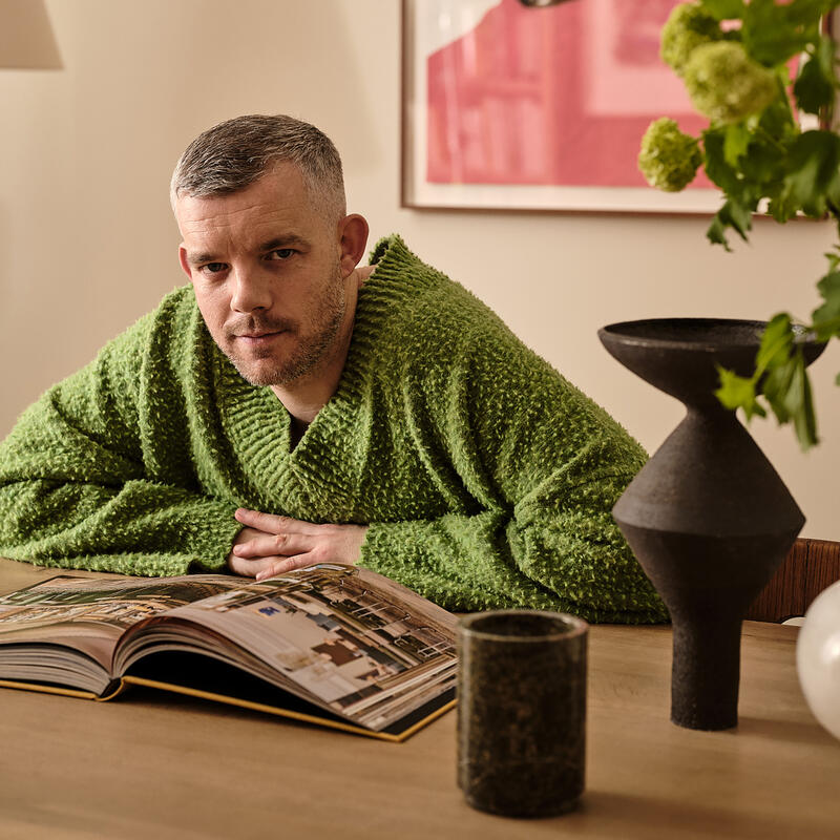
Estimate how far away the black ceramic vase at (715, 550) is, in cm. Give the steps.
Edges: (647, 320), (733, 729)
Actual span ≈ 23.3 cm
Apparent span = √((733 - 647)² + (729 - 320)²) = 418 px
Focal length ≈ 1900 px
Distance from the camera = focal length · actual span / apparent span = 1900 · 23.3 / 418 = 105.9 cm
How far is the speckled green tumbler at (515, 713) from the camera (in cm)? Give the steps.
Edges: (524, 611), (520, 817)
Actual span ≈ 10.8 cm
Apparent span = √((524 - 520)² + (817 - 611)²) = 206 px
Distance from the camera = focal length · actual span / apparent span = 1900 · 10.8 / 206 = 99.6 cm
